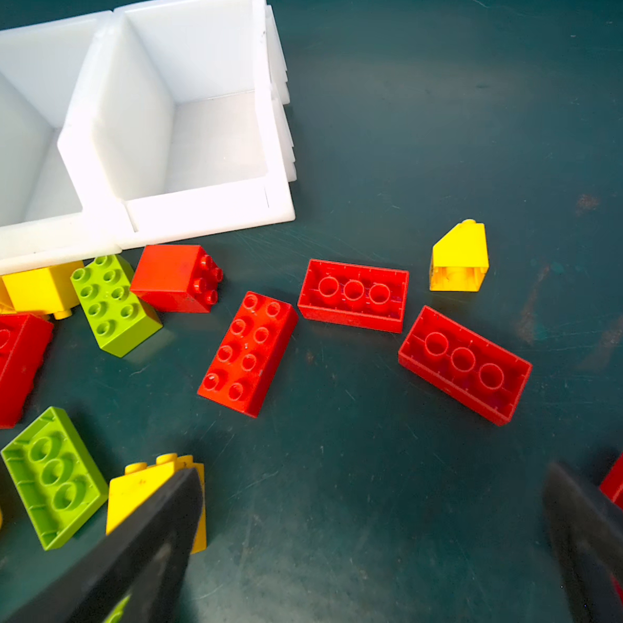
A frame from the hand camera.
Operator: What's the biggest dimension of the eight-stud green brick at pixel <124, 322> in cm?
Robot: 6.7cm.
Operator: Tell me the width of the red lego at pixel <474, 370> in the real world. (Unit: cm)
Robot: 3.5cm
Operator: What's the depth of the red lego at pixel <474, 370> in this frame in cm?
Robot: Around 19.6cm.
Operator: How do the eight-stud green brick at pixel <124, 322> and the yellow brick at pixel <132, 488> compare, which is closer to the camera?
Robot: The yellow brick sits closer.
